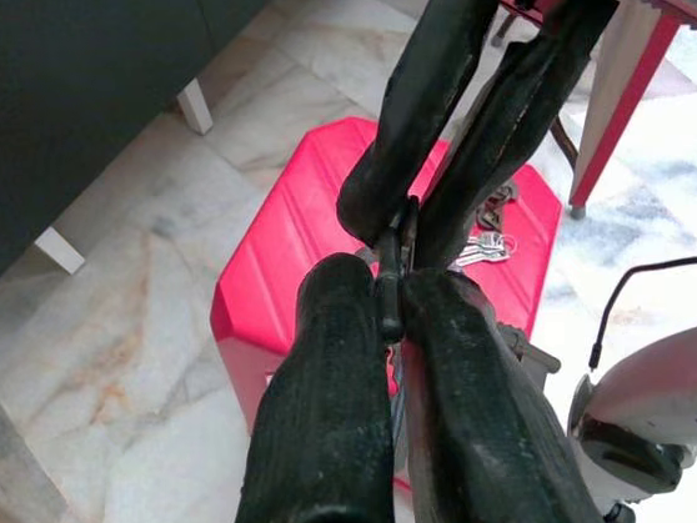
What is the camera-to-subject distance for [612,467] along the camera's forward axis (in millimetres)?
413

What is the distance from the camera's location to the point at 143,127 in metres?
0.801

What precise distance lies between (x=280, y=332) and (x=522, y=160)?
1.021 ft

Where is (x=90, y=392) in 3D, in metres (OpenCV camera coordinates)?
(-0.422, 0.215, 0.828)

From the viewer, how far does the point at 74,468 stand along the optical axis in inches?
30.46

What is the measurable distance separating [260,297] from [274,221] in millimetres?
75

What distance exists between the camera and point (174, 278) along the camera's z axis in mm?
917

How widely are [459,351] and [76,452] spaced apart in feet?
2.904

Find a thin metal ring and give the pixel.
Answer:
[511,244]

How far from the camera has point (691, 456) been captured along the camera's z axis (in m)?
0.391

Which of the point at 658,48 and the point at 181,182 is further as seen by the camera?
the point at 181,182

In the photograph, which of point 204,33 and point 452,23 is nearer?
point 452,23

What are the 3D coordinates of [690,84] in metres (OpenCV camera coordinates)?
(0.762, -0.396, 1.117)

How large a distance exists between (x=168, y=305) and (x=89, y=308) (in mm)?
142

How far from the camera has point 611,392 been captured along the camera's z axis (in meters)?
0.396

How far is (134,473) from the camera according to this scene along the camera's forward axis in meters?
0.767

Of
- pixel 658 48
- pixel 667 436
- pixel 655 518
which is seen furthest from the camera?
pixel 655 518

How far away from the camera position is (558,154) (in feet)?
3.375
